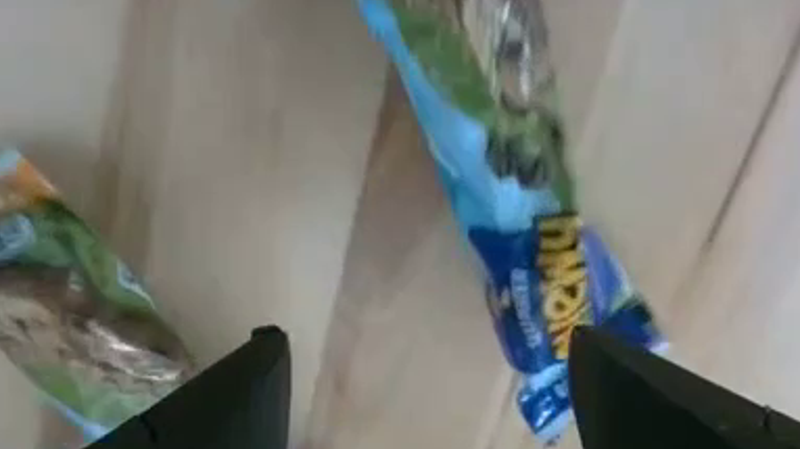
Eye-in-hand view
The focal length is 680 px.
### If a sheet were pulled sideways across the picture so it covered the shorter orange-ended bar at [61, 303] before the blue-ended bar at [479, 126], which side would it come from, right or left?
left

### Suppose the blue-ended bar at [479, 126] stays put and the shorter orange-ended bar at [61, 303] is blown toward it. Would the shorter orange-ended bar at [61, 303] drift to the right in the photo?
yes

